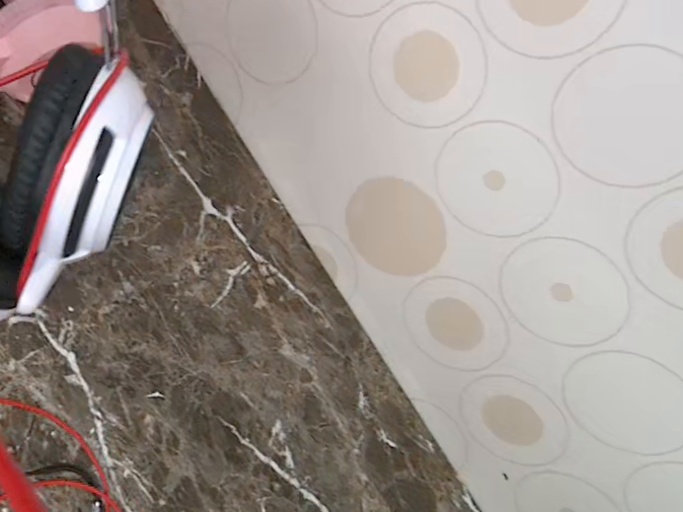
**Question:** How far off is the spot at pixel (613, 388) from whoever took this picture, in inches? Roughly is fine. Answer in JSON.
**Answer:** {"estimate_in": 27}

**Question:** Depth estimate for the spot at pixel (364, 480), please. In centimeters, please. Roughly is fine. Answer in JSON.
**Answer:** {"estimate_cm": 70}

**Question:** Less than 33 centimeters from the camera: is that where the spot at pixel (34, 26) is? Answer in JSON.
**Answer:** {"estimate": false}

